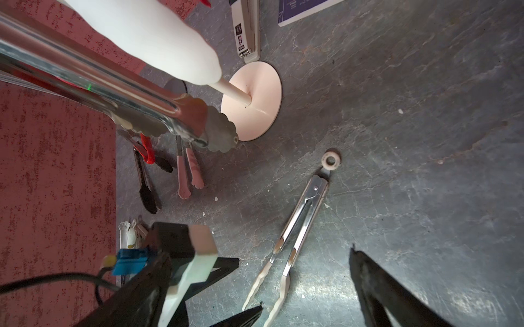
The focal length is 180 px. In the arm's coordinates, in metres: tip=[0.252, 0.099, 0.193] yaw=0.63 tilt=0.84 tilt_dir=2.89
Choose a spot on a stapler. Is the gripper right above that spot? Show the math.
Stapler: at (246, 28)
Going straight down, the gripper lands at: (340, 219)
Offset right in the image ≈ -0.125 m
Offset up in the image ≈ 0.293 m
Image right, in the arm's axes = (cos(yaw), sin(yaw)) = (cos(0.63), sin(0.63)) = (0.808, 0.589)
Image up, in the arm's axes = (-sin(yaw), cos(yaw)) = (-0.589, 0.808)
Move = offset right × image right + offset up × image up = -0.125 × (0.808, 0.589) + 0.293 × (-0.589, 0.808) = (-0.274, 0.163) m
Goal = tip + move = (0.252, 0.099) + (-0.274, 0.163) = (-0.022, 0.262) m
Length of the move = √((-0.274)² + 0.163²) = 0.319 m
Lined up (within 0.02 m)? 0.319 ≥ 0.02, so no
